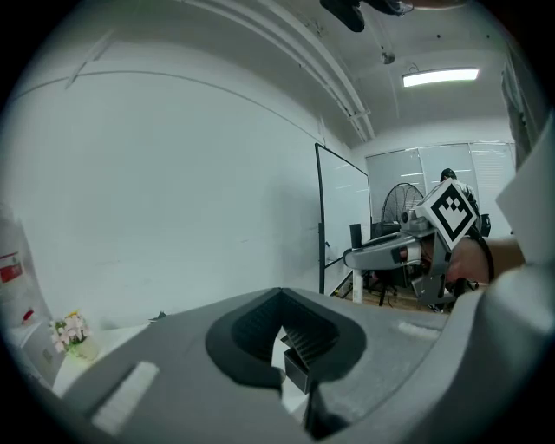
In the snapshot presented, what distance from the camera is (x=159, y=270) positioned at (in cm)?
45.6

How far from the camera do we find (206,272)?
2.000ft

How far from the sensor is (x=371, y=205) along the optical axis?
2209 millimetres

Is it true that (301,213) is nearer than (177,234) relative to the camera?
No

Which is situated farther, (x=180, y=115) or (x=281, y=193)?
(x=281, y=193)

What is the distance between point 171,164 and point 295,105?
1403 mm

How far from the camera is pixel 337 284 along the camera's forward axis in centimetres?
175.0

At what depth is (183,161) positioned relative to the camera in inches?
20.89

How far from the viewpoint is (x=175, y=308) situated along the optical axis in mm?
479

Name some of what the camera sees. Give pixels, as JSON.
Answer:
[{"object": "black pen holder", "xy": [297, 371]}, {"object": "clear container", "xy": [10, 269]}]

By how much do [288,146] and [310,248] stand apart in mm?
963

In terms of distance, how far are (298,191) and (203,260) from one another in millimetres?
895

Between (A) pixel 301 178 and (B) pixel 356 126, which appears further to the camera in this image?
(B) pixel 356 126

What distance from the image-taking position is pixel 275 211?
937 millimetres

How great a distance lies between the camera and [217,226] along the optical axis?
25.95 inches

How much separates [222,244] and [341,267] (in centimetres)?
180.6

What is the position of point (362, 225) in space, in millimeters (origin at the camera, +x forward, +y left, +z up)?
(1287, -912, -38)

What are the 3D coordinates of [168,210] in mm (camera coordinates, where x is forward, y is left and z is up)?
(496, 503, 56)
